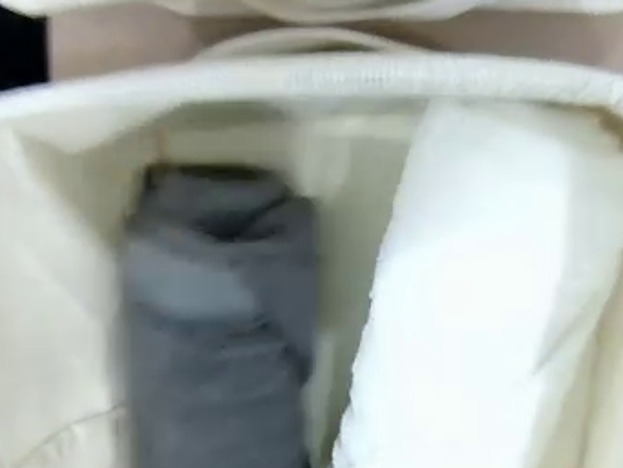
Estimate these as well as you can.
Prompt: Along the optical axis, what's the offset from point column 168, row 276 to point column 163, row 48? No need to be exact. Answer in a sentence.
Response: Relative to point column 168, row 276, point column 163, row 48 is further back by 0.07 m.

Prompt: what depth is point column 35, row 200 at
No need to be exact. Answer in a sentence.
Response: Measured from the camera, point column 35, row 200 is 0.22 m away.

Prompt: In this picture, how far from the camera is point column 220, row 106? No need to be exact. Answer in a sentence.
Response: The range from the camera to point column 220, row 106 is 0.27 m.

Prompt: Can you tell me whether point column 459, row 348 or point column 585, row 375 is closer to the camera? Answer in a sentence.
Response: Between point column 459, row 348 and point column 585, row 375, the one closer to the camera is point column 459, row 348.

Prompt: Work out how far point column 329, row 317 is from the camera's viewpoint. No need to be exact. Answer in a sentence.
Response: Point column 329, row 317 sits 0.29 m from the camera.

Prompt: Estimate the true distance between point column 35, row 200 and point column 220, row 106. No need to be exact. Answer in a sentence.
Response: Point column 35, row 200 and point column 220, row 106 are 0.09 m apart.

